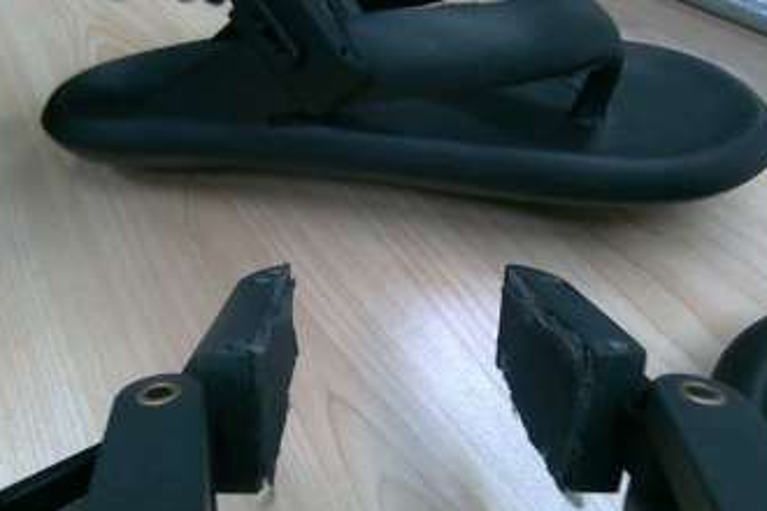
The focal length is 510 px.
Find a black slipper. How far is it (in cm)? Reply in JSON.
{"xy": [649, 138], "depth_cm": 17.2}
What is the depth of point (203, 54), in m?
0.23
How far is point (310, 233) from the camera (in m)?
0.20
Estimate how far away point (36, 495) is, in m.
0.06
